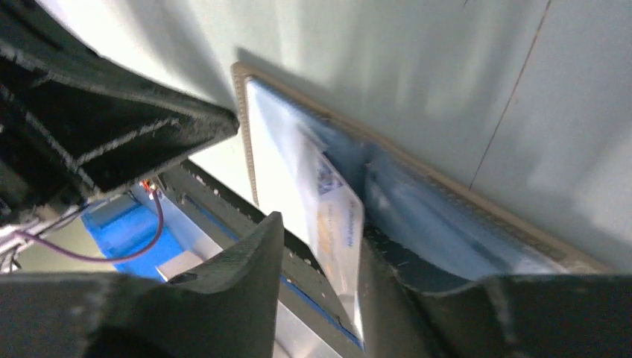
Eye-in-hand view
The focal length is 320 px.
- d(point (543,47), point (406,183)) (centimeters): 5.4
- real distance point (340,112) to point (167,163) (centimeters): 10.9
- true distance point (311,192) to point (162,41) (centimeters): 14.0
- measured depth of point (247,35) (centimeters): 13.5
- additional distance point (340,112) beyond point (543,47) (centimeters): 5.4
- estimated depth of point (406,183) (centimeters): 10.9
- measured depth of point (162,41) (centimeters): 19.4
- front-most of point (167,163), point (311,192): point (311,192)
